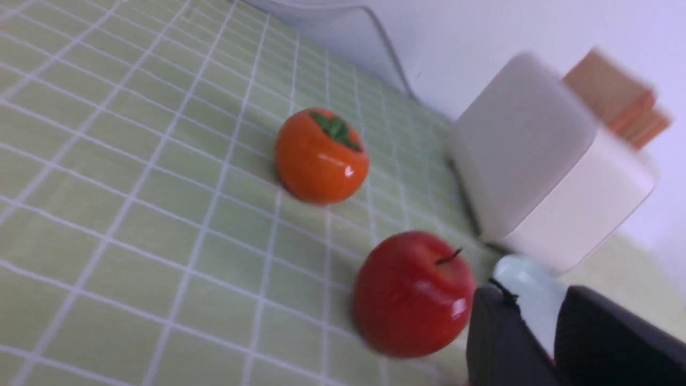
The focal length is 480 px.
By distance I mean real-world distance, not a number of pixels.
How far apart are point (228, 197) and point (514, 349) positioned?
305 mm

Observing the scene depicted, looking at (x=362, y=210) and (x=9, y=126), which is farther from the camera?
(x=362, y=210)

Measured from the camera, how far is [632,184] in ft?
1.659

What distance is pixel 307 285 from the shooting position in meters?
0.339

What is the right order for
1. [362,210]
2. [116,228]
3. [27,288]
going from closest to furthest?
[27,288]
[116,228]
[362,210]

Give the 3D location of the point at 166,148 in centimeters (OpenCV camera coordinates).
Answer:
(-13.8, -3.9, 37.2)

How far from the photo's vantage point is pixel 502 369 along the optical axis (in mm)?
85

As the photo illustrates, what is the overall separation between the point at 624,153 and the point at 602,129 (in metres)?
0.036

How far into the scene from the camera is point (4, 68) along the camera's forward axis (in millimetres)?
337

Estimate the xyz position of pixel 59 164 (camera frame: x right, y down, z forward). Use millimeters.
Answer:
(-175, -21, 297)

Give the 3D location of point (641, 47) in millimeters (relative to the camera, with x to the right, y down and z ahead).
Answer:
(476, -245, 783)

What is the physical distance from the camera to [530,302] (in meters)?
0.498

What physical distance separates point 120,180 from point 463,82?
623 mm

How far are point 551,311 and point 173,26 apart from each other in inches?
19.96

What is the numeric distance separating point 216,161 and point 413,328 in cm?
20.6

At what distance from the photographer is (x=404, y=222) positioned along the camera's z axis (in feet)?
1.602

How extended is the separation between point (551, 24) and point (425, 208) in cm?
42.6

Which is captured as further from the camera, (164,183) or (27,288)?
(164,183)

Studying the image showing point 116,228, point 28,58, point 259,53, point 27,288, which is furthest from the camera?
point 259,53

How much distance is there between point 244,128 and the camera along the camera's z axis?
0.457m

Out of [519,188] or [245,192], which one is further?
[519,188]

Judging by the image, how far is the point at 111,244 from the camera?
0.899 ft

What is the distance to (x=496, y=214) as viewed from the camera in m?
0.543
